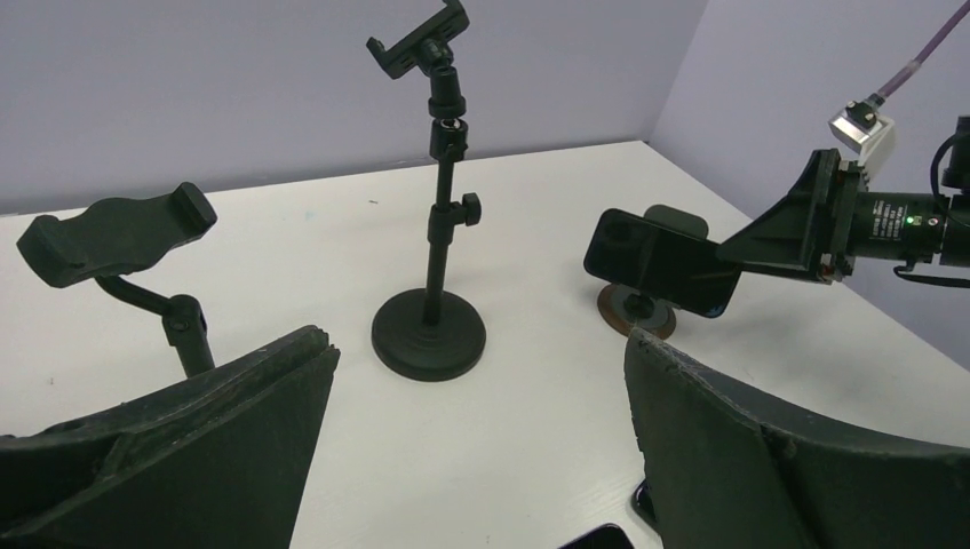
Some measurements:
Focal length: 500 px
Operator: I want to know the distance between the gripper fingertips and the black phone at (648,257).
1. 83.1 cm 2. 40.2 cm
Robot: 2
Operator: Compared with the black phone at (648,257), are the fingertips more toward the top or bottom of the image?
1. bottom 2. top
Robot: 1
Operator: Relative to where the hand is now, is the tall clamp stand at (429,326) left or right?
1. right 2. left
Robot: 2
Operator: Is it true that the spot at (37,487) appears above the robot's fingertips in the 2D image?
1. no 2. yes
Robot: 1
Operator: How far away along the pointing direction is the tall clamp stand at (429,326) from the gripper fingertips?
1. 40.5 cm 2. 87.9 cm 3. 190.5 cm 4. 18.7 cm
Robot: 4
